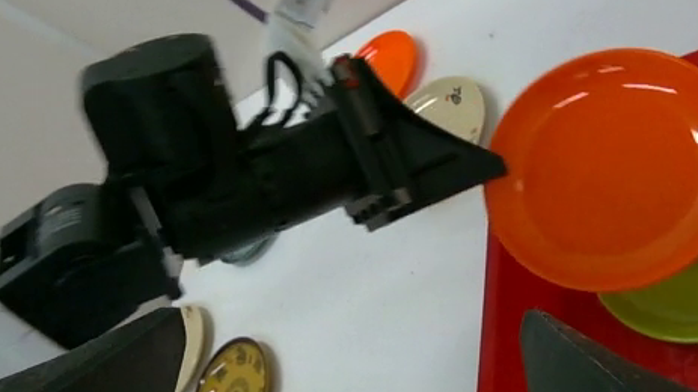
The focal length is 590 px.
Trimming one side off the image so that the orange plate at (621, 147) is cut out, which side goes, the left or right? Right.
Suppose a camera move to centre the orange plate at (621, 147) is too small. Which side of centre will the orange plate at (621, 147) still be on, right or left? Right.
